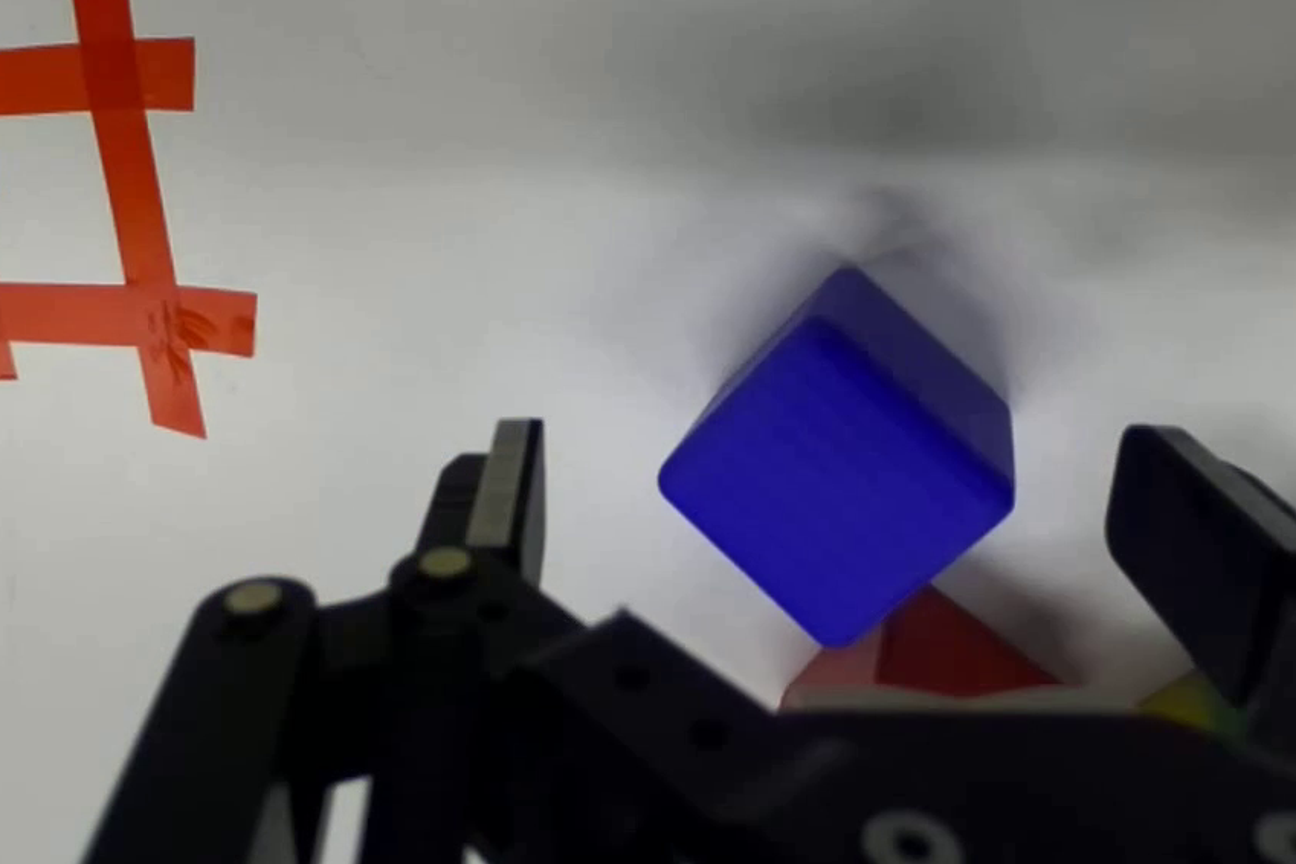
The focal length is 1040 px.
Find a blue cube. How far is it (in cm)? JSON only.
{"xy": [837, 472], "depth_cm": 19.1}
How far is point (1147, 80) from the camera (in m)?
0.204
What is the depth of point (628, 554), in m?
0.268
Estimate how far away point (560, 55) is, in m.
0.239
